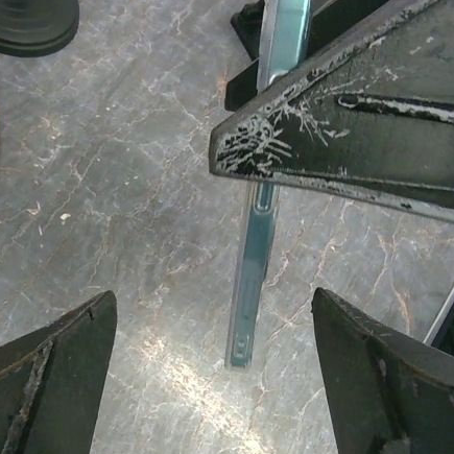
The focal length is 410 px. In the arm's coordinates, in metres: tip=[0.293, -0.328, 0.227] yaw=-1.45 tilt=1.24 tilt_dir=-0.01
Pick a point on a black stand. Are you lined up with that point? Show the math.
Black stand: at (15, 26)
Where the gripper would land if it went straight down: (214, 301)
Error right in the picture ≈ -0.122 m
Error up in the picture ≈ 0.275 m
Picture right, in the arm's axes = (cos(yaw), sin(yaw)) = (cos(-1.45), sin(-1.45)) = (0.121, -0.993)
Picture up, in the arm's axes = (-sin(yaw), cos(yaw)) = (0.993, 0.121)
Move = error right · picture right + error up · picture up = -0.122 · (0.121, -0.993) + 0.275 · (0.993, 0.121) = (0.258, 0.154) m
New position = tip + move = (0.293, -0.328) + (0.258, 0.154) = (0.551, -0.174) m
Length of the move = √(0.258² + 0.154²) = 0.300 m
Lined up (within 0.02 m)? 0.300 ≥ 0.02, so no
